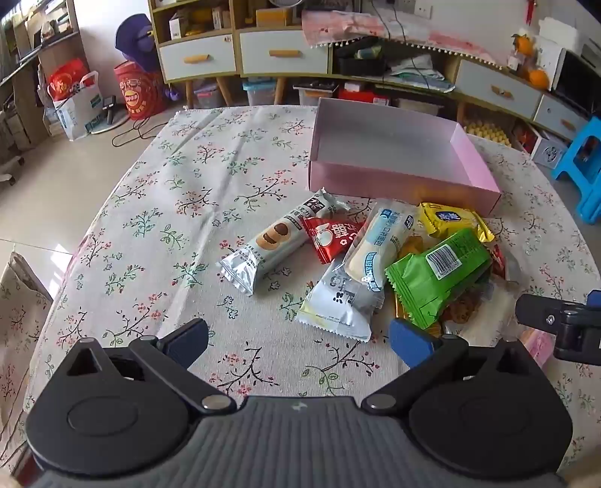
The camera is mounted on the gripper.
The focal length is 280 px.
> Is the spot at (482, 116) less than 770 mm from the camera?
no
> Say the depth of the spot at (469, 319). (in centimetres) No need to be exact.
It's roughly 21 cm from the lens.
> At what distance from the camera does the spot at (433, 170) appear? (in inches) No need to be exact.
Close to 14 in.
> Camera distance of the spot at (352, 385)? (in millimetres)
Somewhere near 198 mm.
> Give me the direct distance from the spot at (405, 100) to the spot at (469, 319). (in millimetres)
Roughly 1118 mm in a straight line.
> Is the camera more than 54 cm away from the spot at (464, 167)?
no
